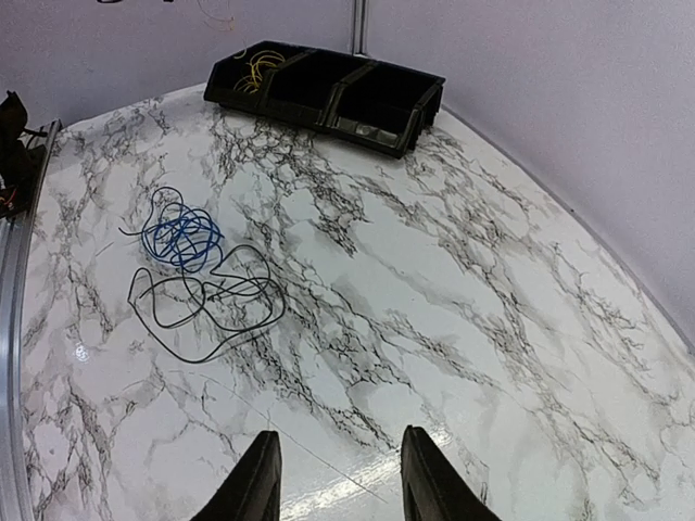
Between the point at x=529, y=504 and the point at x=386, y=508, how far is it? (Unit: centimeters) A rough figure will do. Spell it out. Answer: Twelve centimetres
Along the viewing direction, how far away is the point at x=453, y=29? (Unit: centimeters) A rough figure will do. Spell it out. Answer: Fifty-six centimetres
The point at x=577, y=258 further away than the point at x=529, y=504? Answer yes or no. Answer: Yes
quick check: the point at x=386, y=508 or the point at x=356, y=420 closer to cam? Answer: The point at x=386, y=508
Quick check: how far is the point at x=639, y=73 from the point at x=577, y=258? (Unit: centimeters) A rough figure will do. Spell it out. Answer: Twenty-five centimetres
